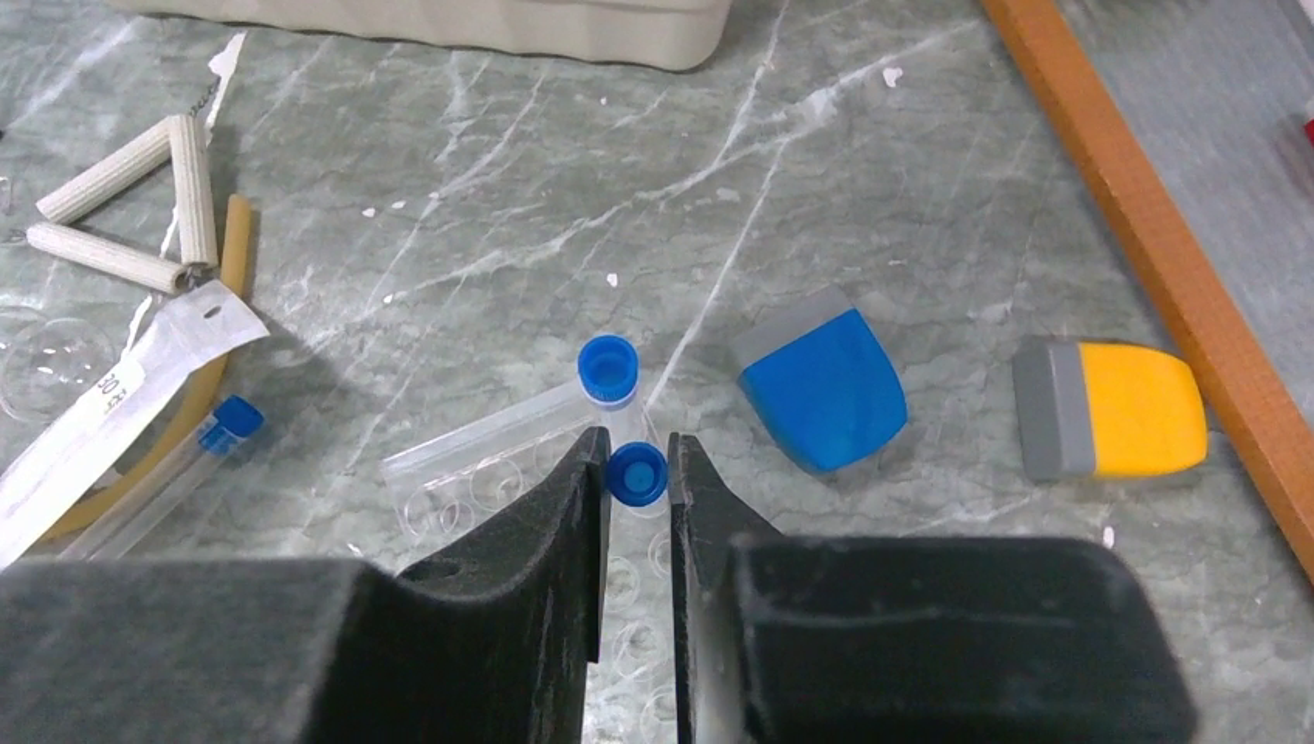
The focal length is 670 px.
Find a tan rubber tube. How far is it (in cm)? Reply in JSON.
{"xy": [233, 233], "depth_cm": 23.5}
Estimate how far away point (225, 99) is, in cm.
25.7
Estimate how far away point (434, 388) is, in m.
0.228
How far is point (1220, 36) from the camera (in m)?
0.272
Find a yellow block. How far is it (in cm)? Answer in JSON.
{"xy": [1124, 406], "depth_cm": 21.0}
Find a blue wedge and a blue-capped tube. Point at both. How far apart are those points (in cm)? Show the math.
Blue wedge: at (822, 388), depth ≈ 21.0 cm
Blue-capped tube: at (636, 475), depth ≈ 13.8 cm
Difference across the image ≈ 5.7 cm
Depth difference = 21.0 - 13.8 = 7.2 cm
Straight-line distance = √(difference across the image² + depth difference²) = √(5.7² + 7.2²) = 9.2 cm
